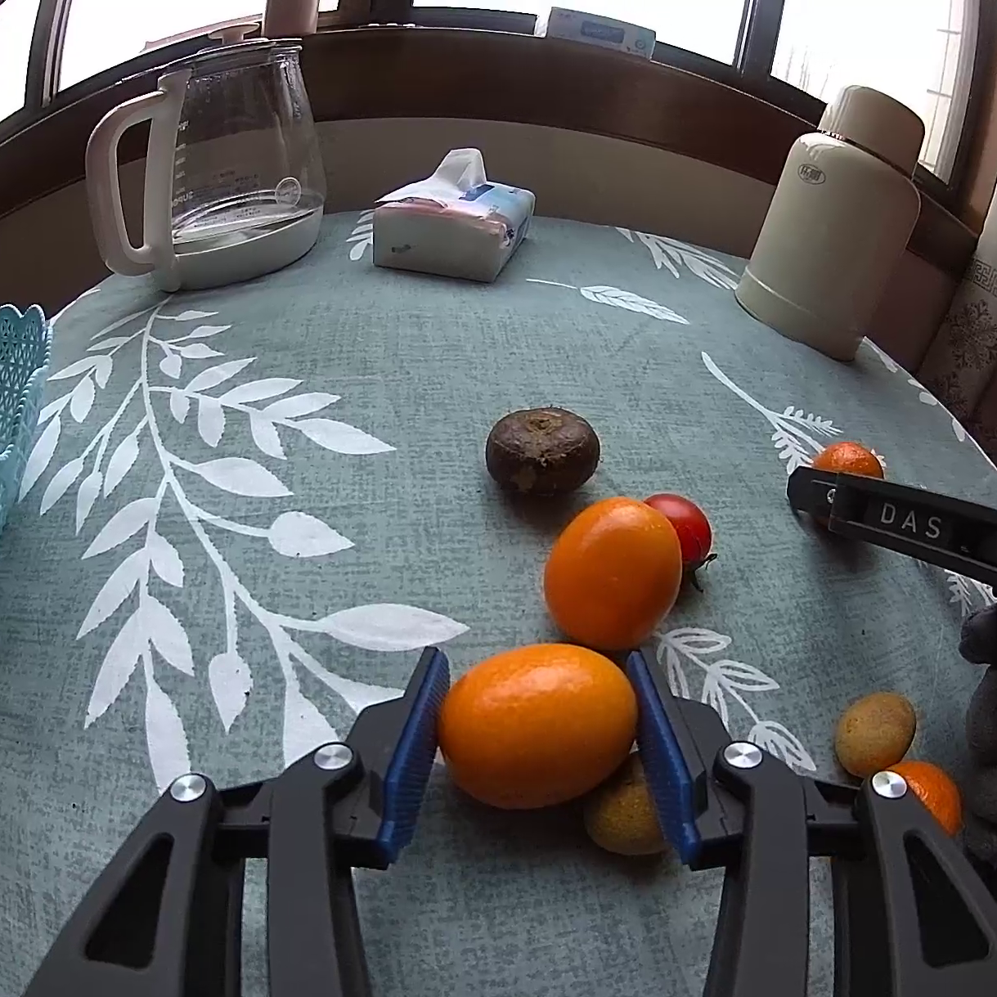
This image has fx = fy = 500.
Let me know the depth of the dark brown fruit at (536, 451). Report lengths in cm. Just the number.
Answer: 16.4
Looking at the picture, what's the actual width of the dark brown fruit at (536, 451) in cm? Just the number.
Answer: 3.9
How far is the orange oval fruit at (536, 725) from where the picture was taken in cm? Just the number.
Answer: 9.3
